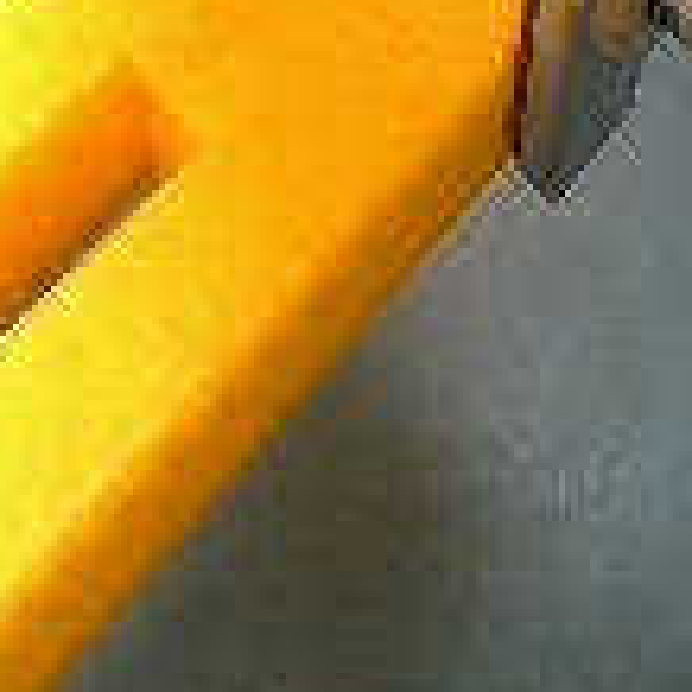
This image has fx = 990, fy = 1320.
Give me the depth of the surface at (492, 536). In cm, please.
22 centimetres.
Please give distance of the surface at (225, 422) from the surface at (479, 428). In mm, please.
125 millimetres.
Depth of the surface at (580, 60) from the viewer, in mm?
118 millimetres.
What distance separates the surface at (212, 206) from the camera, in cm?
12 centimetres.
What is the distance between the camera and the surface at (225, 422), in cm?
12 centimetres.
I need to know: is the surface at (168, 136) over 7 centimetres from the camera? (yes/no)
Yes.
